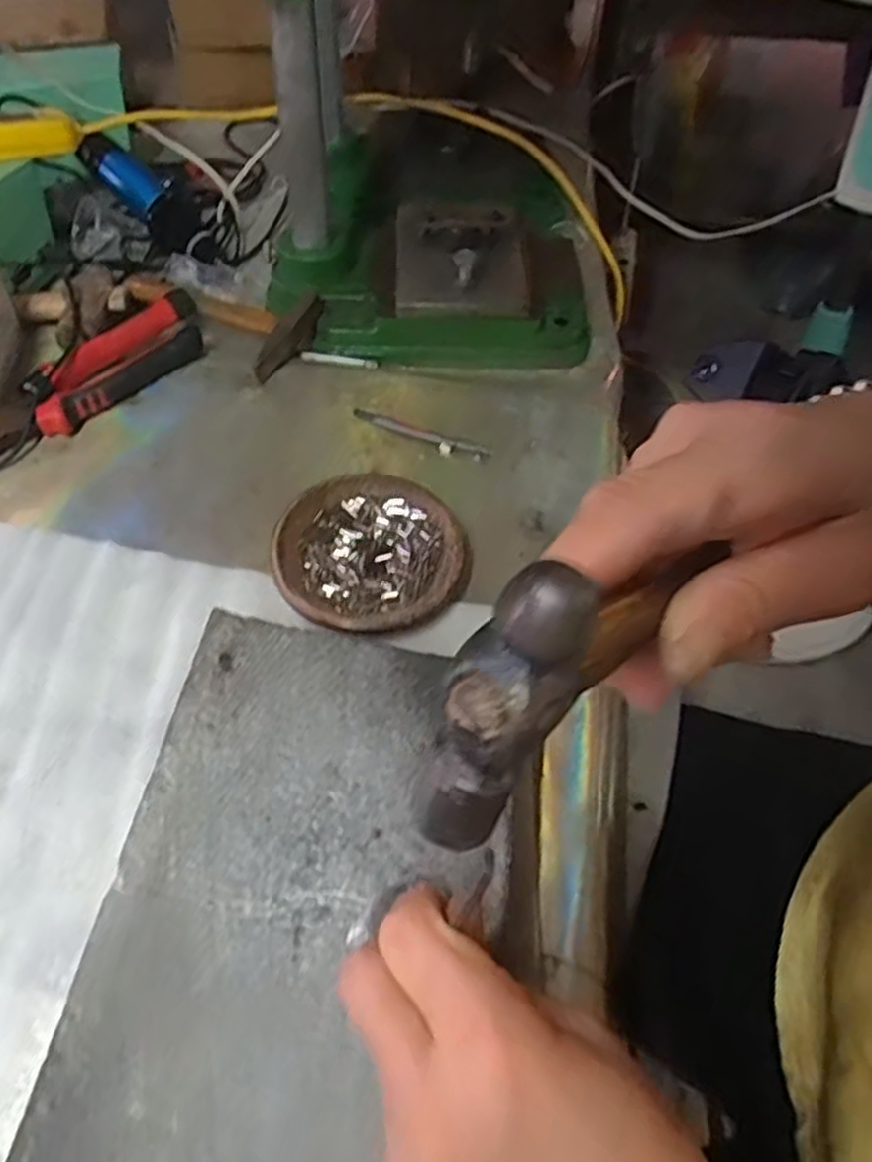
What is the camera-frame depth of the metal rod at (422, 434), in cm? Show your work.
Opposite edges: (352, 414), (490, 456)
True size across the line of sight ≈ 10.0 cm
Apparent size = √((490 − 352)² + (456 − 414)²) = 144 px
Focal length ≈ 780 px
Depth = focal length × true size / apparent size = 780 × 10.0 / 144 = 54.2 cm
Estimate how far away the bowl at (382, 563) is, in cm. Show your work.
Opposite edges: (270, 555), (471, 555)
True size across the line of sight ≈ 12.0 cm
Apparent size = 471 − 270 = 201 px
Depth = focal length × true size / apparent size = 780 × 12.0 / 201 = 46.6 cm
